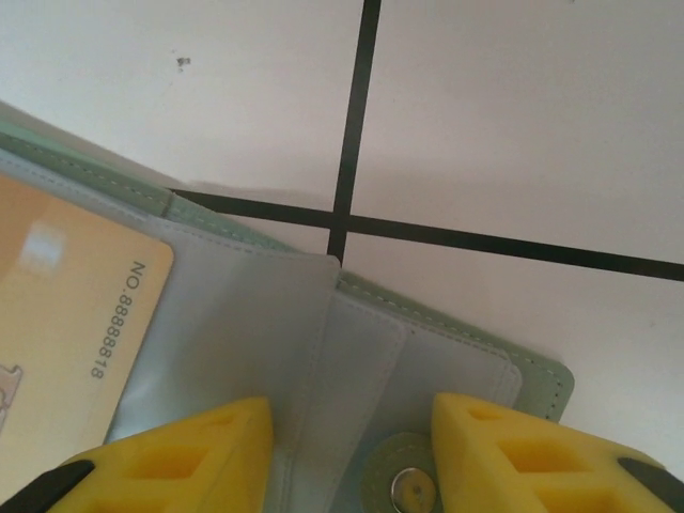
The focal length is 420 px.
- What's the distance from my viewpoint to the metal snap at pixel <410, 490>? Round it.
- Around 0.09 m
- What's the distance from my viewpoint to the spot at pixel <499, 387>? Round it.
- Around 0.10 m
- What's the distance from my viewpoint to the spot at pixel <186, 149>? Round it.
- Around 0.10 m
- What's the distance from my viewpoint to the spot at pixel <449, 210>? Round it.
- Around 0.10 m
